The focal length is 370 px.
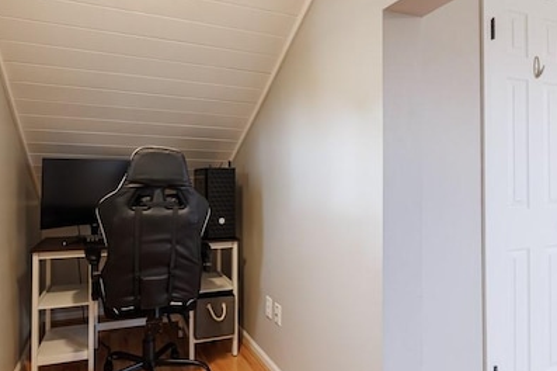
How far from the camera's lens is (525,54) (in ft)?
6.03

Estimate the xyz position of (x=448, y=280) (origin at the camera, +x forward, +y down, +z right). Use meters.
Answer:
(1.63, 0.40, 0.71)

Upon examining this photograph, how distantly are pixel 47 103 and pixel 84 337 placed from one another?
57.1 inches

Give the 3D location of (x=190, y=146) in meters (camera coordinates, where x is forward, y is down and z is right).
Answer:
(2.79, -0.29, -0.68)

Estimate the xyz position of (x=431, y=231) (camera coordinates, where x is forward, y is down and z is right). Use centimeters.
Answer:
(158, 19, 63)

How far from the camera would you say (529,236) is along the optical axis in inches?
72.6

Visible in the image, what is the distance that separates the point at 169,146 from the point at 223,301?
1170 mm

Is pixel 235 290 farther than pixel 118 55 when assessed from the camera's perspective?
Yes

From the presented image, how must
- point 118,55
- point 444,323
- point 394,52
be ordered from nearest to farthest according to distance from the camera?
point 394,52 < point 444,323 < point 118,55

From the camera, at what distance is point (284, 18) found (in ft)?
6.40

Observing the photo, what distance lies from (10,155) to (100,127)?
541 mm

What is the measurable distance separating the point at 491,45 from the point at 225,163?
6.49 feet

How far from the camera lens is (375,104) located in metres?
1.40

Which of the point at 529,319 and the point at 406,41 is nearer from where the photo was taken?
the point at 406,41

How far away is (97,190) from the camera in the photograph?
2476 mm

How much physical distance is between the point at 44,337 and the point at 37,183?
3.77ft

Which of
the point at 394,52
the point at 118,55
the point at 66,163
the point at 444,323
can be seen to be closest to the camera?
the point at 394,52

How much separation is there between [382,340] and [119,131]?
80.5 inches

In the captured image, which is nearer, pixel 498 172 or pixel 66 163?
pixel 498 172

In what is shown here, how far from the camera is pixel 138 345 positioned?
8.59ft

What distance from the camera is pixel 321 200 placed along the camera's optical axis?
69.0 inches

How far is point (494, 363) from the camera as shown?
5.71ft

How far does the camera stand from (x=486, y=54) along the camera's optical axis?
1.70 m
